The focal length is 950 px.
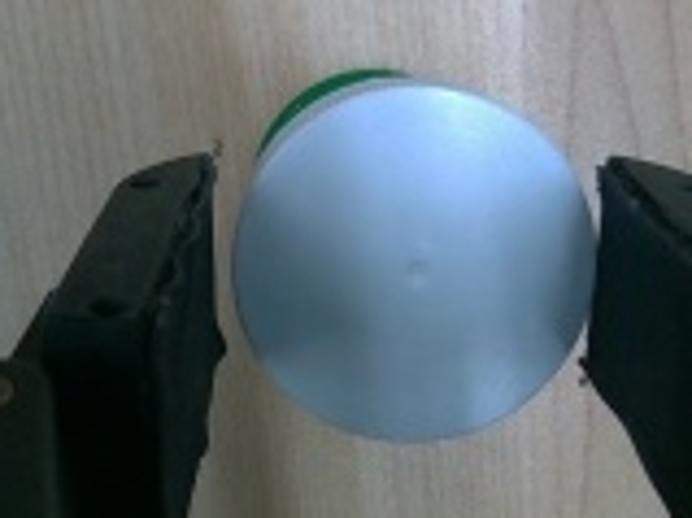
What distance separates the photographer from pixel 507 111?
89 mm

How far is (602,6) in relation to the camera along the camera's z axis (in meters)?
0.152

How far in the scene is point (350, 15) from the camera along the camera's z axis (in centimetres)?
15.0

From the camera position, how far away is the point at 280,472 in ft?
0.554

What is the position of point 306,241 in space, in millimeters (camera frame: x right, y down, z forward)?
(-4, -2, 90)

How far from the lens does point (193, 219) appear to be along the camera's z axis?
91 millimetres

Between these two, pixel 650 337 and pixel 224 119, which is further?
pixel 224 119

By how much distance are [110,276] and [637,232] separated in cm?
4.9

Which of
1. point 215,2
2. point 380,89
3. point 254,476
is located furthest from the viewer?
point 254,476

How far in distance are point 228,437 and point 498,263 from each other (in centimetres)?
8.8

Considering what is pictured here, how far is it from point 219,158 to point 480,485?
7.3 centimetres

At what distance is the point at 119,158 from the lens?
0.506 feet

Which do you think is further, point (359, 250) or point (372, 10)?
point (372, 10)

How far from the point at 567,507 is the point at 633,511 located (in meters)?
0.012

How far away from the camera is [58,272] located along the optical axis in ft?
0.519

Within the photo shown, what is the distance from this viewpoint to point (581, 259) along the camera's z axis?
0.311 feet

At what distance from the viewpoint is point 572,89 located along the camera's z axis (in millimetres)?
155

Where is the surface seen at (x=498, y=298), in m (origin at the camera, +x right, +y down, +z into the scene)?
(0.015, 0.004, 0.092)

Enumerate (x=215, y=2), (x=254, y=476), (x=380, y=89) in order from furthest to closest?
(x=254, y=476)
(x=215, y=2)
(x=380, y=89)

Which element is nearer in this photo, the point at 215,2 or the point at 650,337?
the point at 650,337

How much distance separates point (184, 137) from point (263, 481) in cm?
6.2

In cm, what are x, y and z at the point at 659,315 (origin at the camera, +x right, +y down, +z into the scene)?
(2.8, 0.5, 8.7)

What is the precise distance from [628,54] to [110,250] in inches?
4.05
